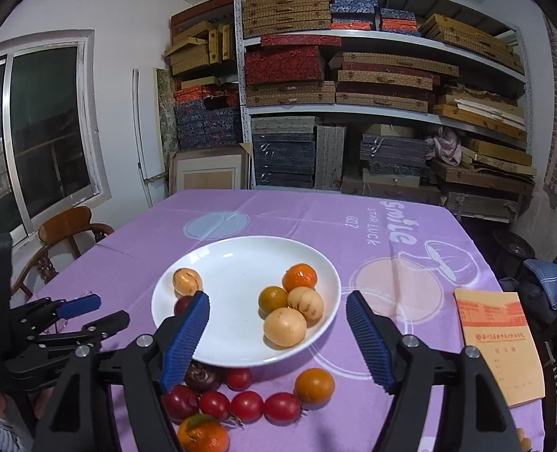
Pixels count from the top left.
Q1. Work out which of pixel 211,149 and pixel 441,142 is closer to the camera.
A1. pixel 441,142

Q2. Need to know the nearer one: pixel 270,43 or pixel 174,202.
A2. pixel 174,202

Q3. I'm wondering how far pixel 441,142 is from pixel 249,376.
A3. 60.0 inches

Q4. For this photo, is pixel 283,187 or pixel 367,372 closer to the camera?
A4. pixel 367,372

